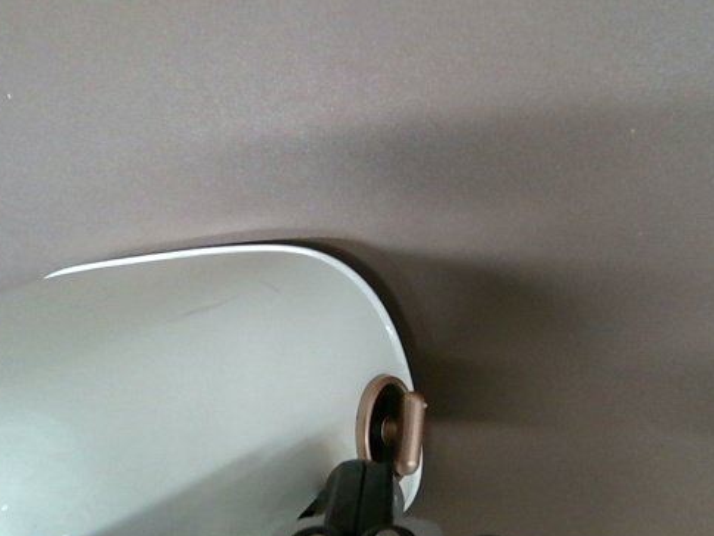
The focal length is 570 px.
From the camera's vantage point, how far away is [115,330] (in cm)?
16.0

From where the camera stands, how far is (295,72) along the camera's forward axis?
0.756 feet

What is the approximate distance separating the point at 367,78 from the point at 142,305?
0.114m

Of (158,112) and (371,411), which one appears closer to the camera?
(371,411)

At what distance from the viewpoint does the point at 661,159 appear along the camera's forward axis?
0.577ft

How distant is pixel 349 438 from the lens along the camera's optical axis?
0.184m

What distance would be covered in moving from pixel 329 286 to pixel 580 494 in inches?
5.21

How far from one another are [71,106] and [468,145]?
203 millimetres

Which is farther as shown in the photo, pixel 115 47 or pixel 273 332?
pixel 115 47

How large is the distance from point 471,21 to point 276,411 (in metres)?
0.143

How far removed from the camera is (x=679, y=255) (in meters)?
0.180

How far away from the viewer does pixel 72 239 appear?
320mm

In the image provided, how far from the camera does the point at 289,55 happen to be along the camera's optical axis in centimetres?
22.9

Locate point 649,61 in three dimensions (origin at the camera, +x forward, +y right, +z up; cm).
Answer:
(17.1, 9.1, 6.4)

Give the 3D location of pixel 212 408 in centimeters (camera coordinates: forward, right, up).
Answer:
(14.7, -3.7, -3.6)

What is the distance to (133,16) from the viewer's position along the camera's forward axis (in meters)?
0.261

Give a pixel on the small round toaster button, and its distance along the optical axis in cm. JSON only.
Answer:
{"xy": [405, 435], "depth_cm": 19.8}

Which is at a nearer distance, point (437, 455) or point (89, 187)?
point (437, 455)
